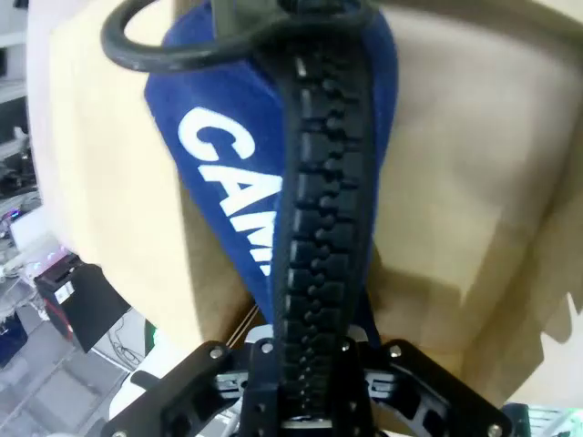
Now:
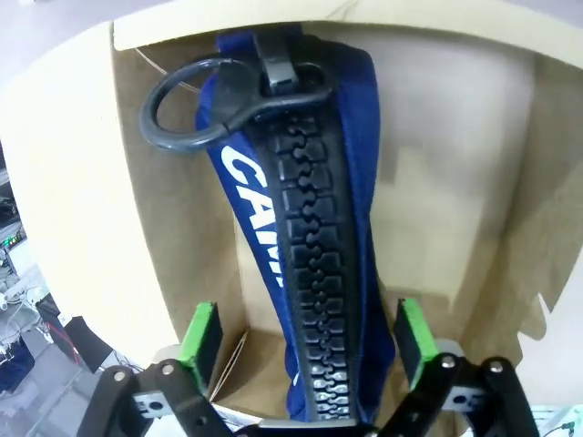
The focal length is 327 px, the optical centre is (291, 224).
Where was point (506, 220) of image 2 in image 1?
[533, 222]
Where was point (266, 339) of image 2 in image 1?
hidden
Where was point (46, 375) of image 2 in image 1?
[37, 352]
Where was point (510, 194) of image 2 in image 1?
[539, 196]
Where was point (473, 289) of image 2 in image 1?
[494, 289]
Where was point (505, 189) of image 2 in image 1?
[535, 190]
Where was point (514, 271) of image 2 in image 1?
[540, 272]
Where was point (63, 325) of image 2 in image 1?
[59, 302]
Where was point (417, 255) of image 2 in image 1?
[443, 250]
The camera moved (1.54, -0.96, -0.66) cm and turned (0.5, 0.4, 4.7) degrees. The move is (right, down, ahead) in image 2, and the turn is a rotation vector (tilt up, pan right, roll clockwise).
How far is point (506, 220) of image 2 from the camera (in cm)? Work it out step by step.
Same point in image 1: (533, 222)
Lens distortion: too large to triangulate
Depth ≈ 17.1 cm
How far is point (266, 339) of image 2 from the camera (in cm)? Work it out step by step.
Same point in image 1: hidden, so can't triangulate
Depth ≈ 26.4 cm
